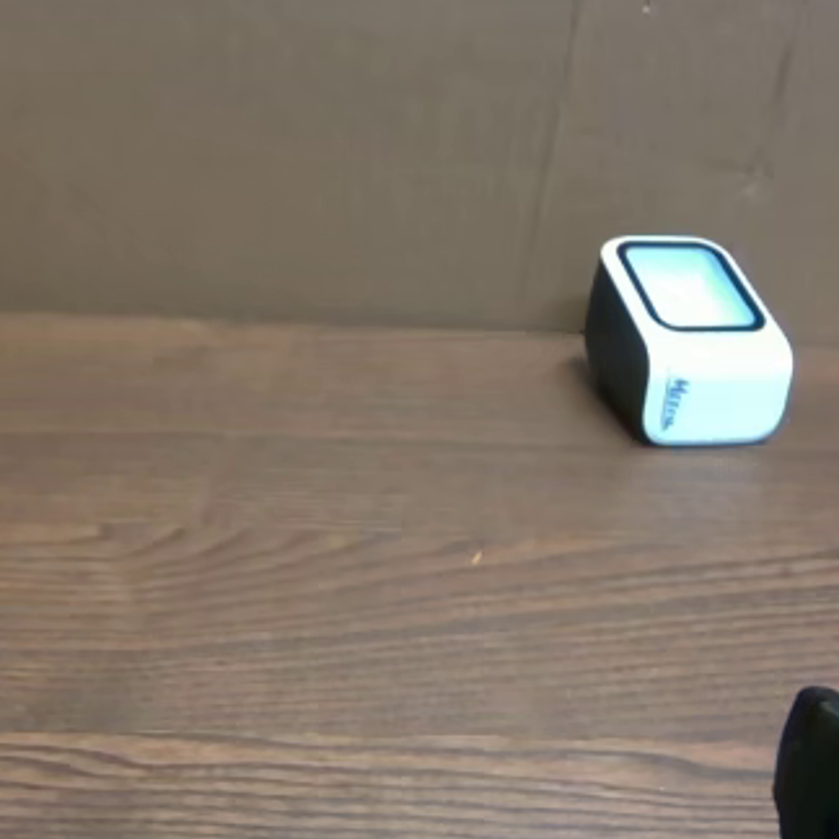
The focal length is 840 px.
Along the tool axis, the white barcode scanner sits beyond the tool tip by 37.5 cm.
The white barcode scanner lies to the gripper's right.
